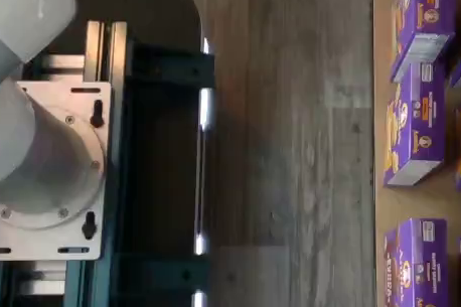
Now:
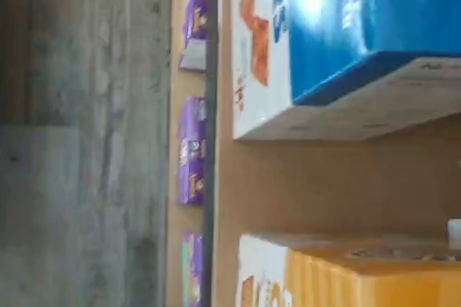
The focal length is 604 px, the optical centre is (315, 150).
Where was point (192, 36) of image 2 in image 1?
[411, 157]
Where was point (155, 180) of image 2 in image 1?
[360, 299]
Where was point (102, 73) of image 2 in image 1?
[309, 194]
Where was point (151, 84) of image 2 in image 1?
[353, 201]
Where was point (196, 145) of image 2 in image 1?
[422, 269]
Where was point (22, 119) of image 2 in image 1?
[239, 239]
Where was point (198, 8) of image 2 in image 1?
[417, 131]
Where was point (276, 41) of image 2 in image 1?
out of view
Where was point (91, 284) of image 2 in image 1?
out of view
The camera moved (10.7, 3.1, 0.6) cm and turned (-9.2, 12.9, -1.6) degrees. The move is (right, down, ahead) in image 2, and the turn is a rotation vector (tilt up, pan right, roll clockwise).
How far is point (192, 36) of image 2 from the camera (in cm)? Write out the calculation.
In image 1: (411, 157)
Lens distortion: small
Without the rotation = (411, 157) rotated by (9.2, -12.9, 1.6) degrees = (275, 60)
Disparity in x = 275 - 192 = 83 px
Pixels from centre = 275 - 315 = -40 px
Depth = (focal length * move right - pixels from centre * move ahead) / disparity = (604 * 10.7 - (-40) * 0.6) / 83 = (6462.8 - (-24)) / 83 = 6486.8 / 83 = 78.2 cm
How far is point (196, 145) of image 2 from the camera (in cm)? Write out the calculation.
In image 1: (422, 269)
Lens distortion: small
Without the rotation = (422, 269) rotated by (9.2, -12.9, 1.6) degrees = (282, 170)
Disparity in x = 282 - 196 = 86 px
Pixels from centre = 282 - 315 = -33 px
Depth = (focal length * move right - pixels from centre * move ahead) / disparity = (604 * 10.7 - (-33) * 0.6) / 86 = (6462.8 - (-19.8)) / 86 = 6482.6 / 86 = 75.4 cm
